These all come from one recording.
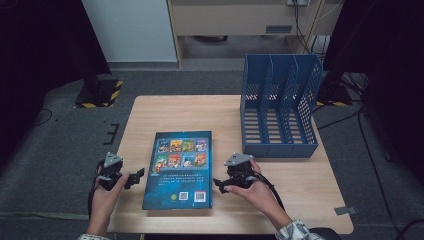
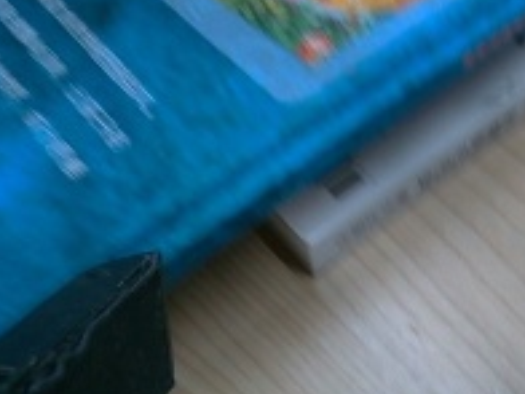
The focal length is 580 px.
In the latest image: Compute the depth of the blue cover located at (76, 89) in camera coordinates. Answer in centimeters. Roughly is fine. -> About 14 centimeters.
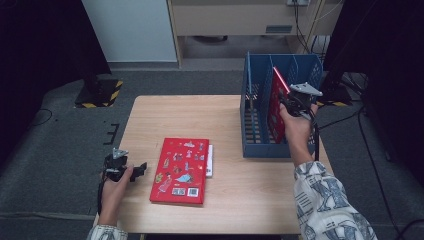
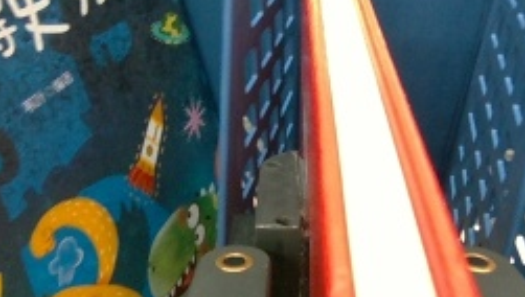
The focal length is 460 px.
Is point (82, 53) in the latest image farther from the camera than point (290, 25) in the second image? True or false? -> True.
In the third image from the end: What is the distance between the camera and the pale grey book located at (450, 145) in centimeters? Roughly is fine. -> About 15 centimeters.
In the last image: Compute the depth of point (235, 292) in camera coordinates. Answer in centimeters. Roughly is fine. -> About 6 centimeters.
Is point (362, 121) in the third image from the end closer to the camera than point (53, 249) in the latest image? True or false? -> True.
